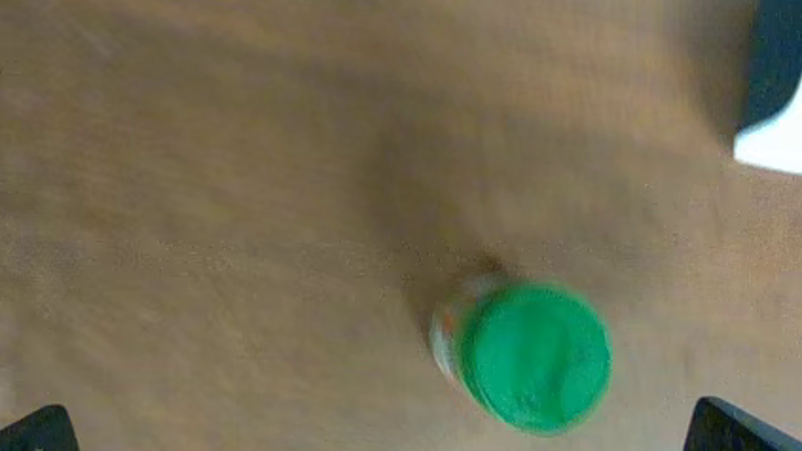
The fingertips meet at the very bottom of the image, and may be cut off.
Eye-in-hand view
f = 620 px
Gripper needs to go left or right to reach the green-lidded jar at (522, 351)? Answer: right
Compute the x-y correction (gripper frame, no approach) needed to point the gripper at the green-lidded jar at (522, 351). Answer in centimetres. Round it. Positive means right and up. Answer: (6, -10)
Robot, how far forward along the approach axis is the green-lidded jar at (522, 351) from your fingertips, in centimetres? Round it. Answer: 15
